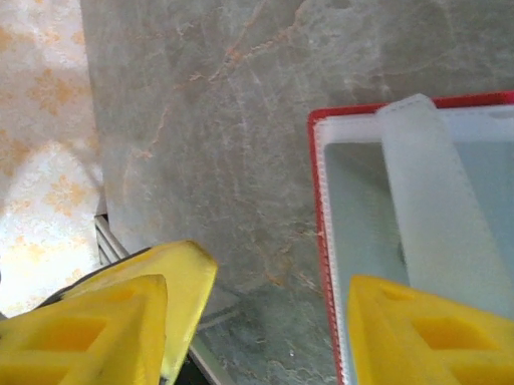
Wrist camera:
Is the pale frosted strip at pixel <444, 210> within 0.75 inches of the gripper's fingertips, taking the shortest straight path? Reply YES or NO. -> NO.
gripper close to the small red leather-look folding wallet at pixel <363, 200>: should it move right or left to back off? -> Left.
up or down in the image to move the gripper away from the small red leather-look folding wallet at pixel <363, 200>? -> Down.
